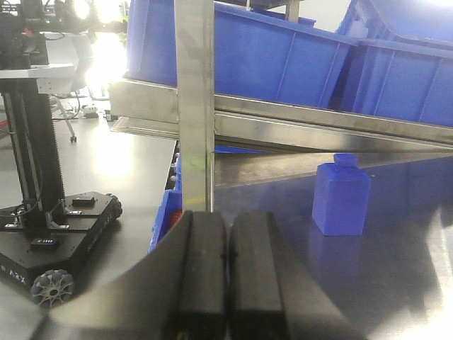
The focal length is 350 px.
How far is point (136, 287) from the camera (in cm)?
7.1
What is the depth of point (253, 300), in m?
0.071
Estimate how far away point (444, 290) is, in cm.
31.4
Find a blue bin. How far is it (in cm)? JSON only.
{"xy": [398, 81], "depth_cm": 70.7}
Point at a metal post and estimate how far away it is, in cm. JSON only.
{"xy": [194, 14], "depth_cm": 55.9}
